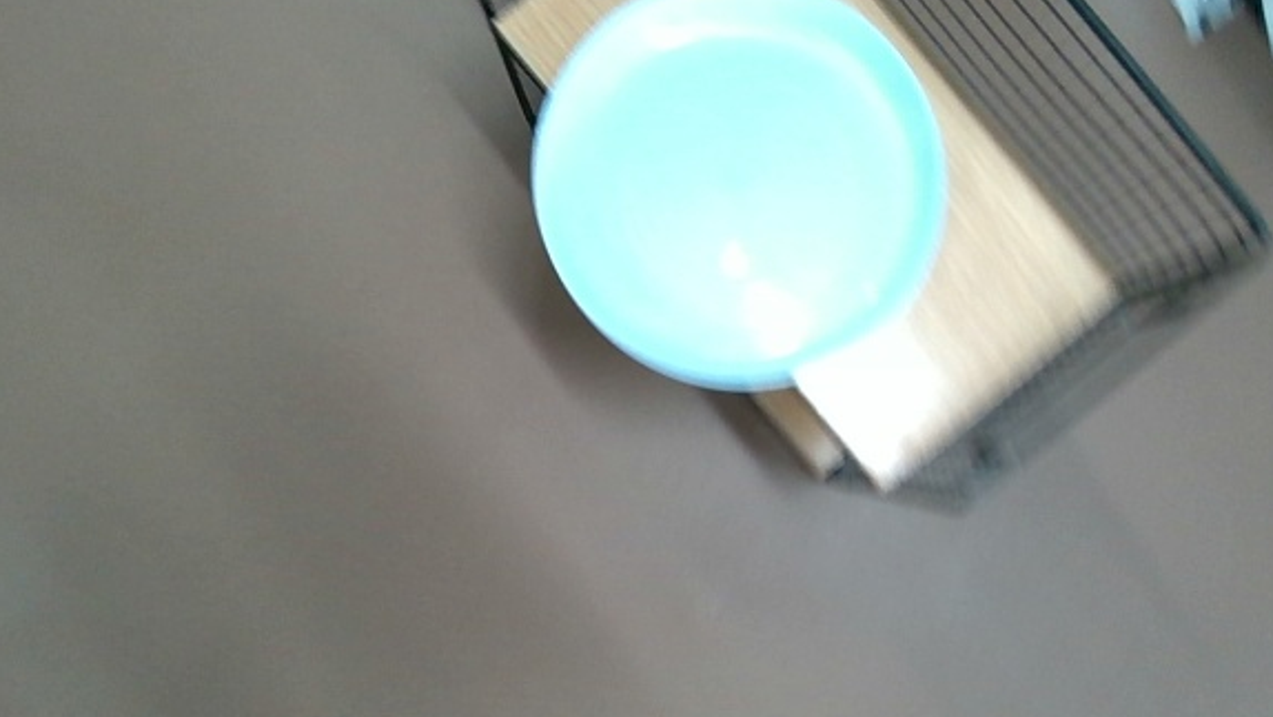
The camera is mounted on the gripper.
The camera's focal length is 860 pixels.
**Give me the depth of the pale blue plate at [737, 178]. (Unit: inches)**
about 15.3in

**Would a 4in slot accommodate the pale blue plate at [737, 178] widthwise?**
no

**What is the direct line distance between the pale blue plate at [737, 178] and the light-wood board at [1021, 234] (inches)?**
about 5.6in

